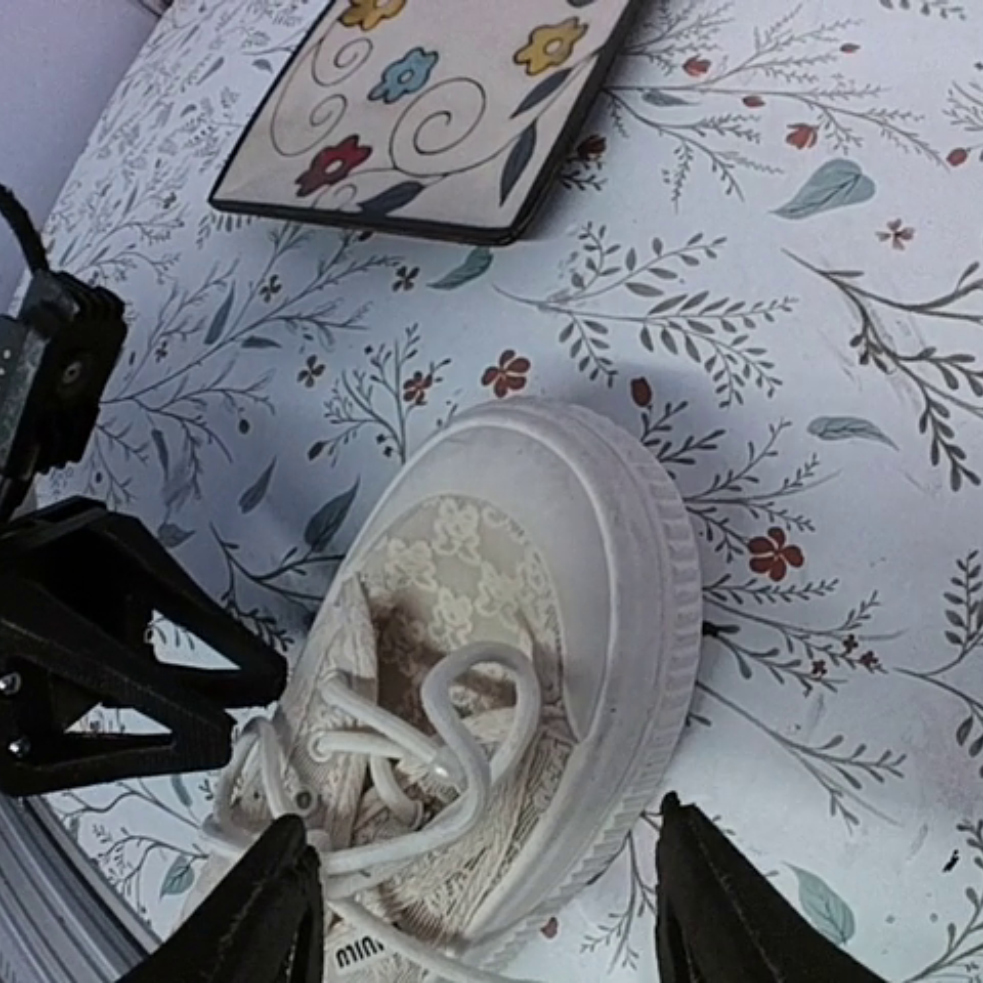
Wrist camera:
from the fingertips, is the square floral plate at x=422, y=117 under 20 cm away No.
from the fingertips, is the sneaker at x=472, y=732 under 3 cm away No.
